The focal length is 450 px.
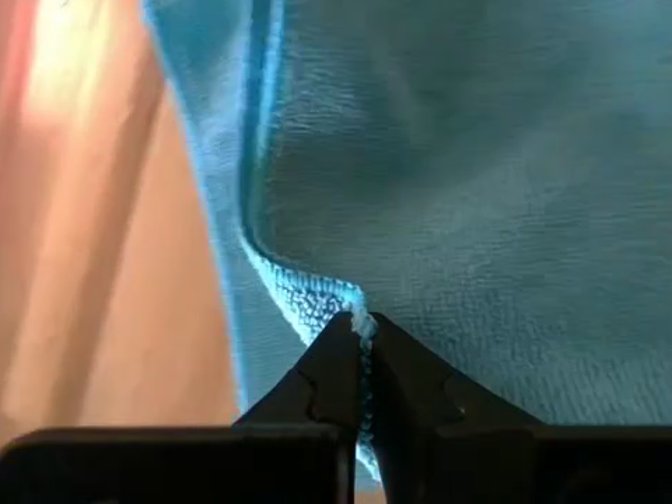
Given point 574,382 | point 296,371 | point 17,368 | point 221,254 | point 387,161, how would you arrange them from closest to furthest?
point 296,371 < point 574,382 < point 387,161 < point 221,254 < point 17,368

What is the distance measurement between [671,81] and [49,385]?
244mm

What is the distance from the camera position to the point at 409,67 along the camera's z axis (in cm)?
14.1

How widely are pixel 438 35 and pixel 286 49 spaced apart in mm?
49

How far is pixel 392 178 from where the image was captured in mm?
141

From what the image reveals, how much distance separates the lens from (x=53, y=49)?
0.644ft

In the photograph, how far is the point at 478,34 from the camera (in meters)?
0.136

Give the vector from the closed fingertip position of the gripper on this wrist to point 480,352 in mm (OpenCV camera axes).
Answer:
(33, 7, 16)

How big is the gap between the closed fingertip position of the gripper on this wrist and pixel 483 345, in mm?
37

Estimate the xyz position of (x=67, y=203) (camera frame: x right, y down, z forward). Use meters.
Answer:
(-0.114, -0.021, 0.189)

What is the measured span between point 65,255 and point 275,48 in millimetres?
123

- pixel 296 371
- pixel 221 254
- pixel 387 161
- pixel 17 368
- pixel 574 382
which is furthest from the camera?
pixel 17 368

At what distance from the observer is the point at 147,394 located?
0.173 meters

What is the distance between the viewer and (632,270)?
123 mm

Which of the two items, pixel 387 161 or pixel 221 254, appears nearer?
pixel 387 161

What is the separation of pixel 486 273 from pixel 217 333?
97 millimetres

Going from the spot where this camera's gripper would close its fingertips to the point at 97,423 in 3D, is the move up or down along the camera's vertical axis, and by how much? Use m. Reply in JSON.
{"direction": "down", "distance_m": 0.049}

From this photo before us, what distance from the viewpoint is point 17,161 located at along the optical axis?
7.84 inches

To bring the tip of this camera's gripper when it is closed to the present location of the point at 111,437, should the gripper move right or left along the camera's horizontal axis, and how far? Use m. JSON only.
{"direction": "left", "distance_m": 0.024}

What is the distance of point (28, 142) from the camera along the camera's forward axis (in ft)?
0.649

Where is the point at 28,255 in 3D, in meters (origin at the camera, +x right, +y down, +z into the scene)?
(-0.135, 0.002, 0.194)

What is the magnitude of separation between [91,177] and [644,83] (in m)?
0.197

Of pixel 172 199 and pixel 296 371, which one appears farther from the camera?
pixel 172 199

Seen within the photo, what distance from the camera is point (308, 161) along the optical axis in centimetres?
14.7

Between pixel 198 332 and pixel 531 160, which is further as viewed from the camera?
pixel 198 332

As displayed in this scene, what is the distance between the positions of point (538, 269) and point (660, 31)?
0.072 meters

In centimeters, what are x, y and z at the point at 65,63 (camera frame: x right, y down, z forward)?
(-11.9, -8.2, 19.4)
